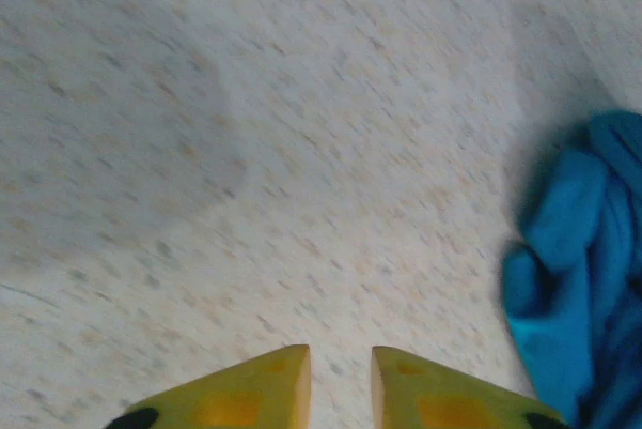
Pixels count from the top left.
[request] Can you confirm the teal cloth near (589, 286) lies to the right of the end effector?
[reply] yes
[request] Say the depth of the teal cloth.
[reply] 187 mm
